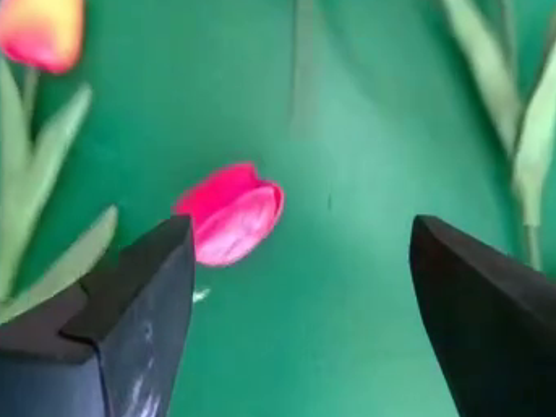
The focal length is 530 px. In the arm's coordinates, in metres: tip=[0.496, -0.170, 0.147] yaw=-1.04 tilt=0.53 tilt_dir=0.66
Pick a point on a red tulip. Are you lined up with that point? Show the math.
Red tulip: pixel (227, 213)
Spot straight below the gripper: (299, 241)
Error right in the image: about -0.030 m
Error up in the image: about 0.012 m
Image right, in the arm's axes = (cos(yaw), sin(yaw)) = (cos(-1.04), sin(-1.04)) = (0.506, -0.862)
Image up, in the arm's axes = (-sin(yaw), cos(yaw)) = (0.862, 0.506)
Move = error right * image right + error up * image up = -0.030 * (0.506, -0.862) + 0.012 * (0.862, 0.506) = (-0.005, 0.032) m
New position = tip + move = (0.496, -0.170) + (-0.005, 0.032) = (0.491, -0.138) m
Length of the move = sqrt((-0.005)^2 + 0.032^2) = 0.032 m
Lined up (within 0.02 m)? 0.032 >= 0.02, so no
